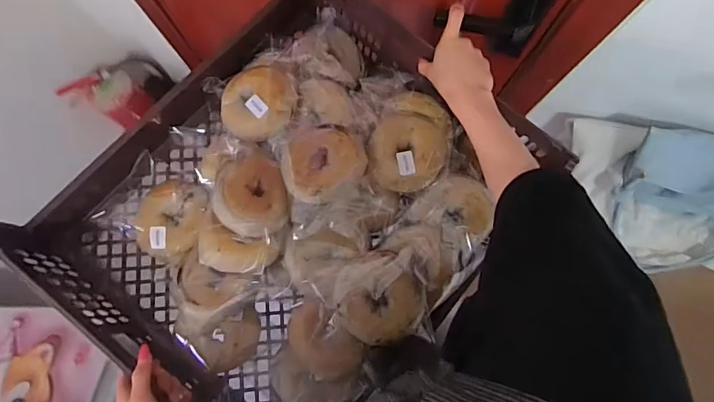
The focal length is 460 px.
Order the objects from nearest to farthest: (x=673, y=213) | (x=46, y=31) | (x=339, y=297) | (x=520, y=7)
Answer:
(x=339, y=297)
(x=520, y=7)
(x=673, y=213)
(x=46, y=31)

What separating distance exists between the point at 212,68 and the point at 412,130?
12.02 inches

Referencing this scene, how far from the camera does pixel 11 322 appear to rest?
99.2 centimetres

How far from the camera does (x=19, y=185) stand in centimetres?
100.4

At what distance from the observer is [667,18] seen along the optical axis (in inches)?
29.53

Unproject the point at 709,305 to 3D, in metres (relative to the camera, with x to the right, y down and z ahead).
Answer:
(0.797, 0.235, 1.034)

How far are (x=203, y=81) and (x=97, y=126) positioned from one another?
703 mm

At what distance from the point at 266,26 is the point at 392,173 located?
12.36 inches

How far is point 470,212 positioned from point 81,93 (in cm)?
102.6

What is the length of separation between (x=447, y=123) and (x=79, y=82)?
95.7 centimetres

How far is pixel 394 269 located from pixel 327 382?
0.159 meters

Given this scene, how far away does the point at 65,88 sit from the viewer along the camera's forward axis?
1.088 m

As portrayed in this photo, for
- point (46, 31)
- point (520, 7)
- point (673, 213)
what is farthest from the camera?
point (46, 31)

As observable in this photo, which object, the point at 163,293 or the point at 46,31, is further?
the point at 46,31

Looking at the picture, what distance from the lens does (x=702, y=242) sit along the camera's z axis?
0.761 metres

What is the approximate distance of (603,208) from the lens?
0.774 m

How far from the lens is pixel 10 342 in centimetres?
100.0

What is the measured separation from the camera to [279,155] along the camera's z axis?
59.4 cm

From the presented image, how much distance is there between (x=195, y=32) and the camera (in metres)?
1.033

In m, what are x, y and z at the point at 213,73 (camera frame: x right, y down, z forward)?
(-0.209, -0.186, 0.667)

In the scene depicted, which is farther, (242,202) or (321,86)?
(321,86)

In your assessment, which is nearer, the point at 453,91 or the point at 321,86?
the point at 453,91

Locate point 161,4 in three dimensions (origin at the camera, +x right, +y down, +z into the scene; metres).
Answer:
(-0.424, -0.427, 0.994)
